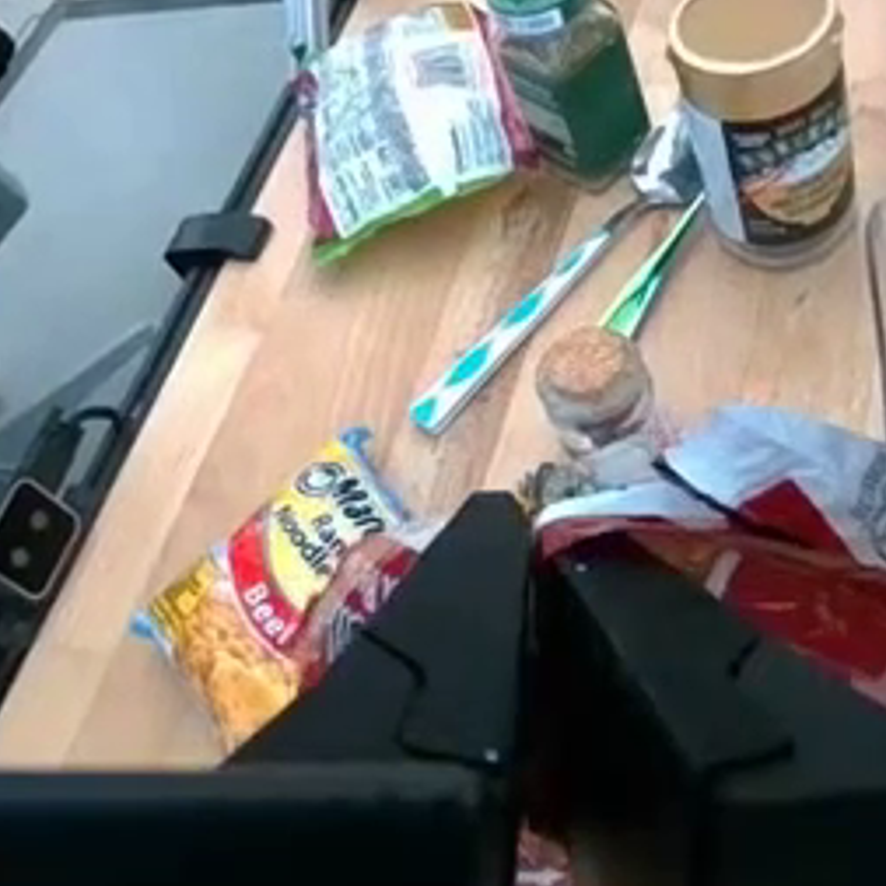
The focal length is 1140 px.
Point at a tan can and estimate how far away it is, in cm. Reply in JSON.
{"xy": [758, 26], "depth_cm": 40.0}
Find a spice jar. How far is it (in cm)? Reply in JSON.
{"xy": [562, 36], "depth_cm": 46.2}
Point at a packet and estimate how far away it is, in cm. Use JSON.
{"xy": [421, 138], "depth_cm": 54.3}
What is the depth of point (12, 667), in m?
0.49
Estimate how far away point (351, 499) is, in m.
0.43
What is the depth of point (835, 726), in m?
0.06
